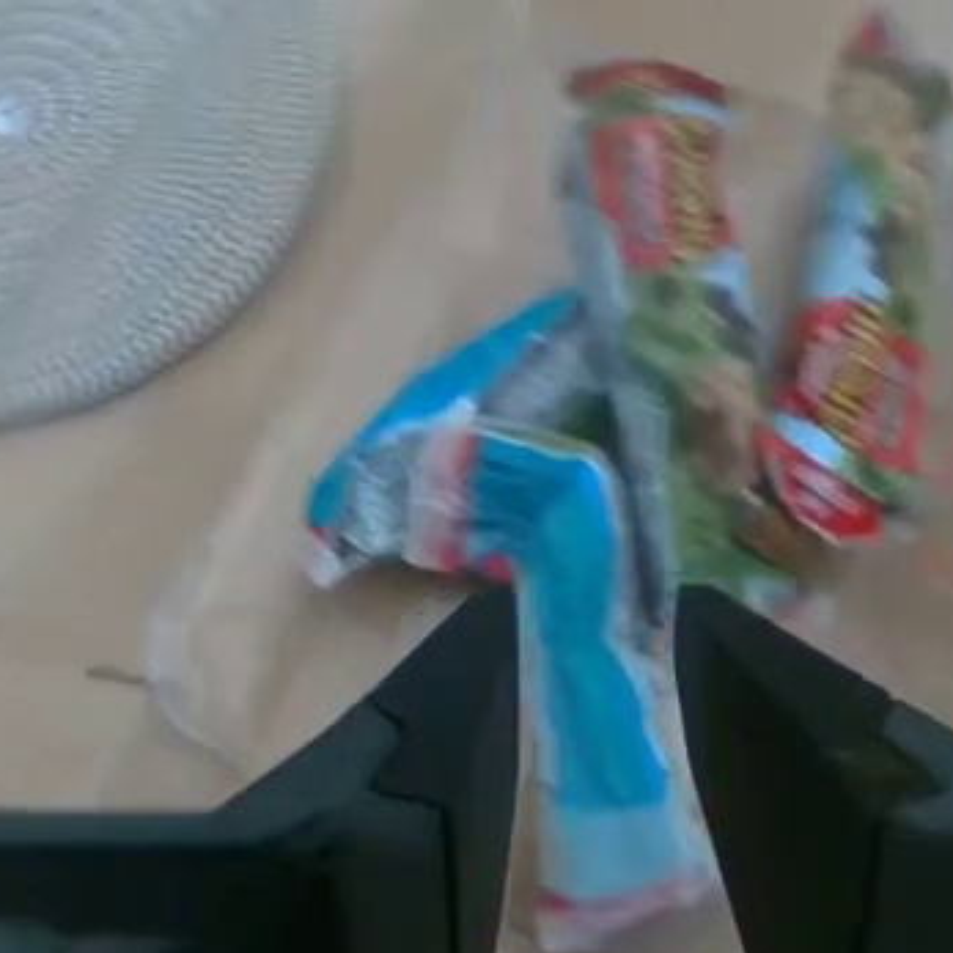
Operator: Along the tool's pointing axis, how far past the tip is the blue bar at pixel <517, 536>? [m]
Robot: roughly 0.08 metres
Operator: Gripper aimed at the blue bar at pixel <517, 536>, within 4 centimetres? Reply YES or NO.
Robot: YES
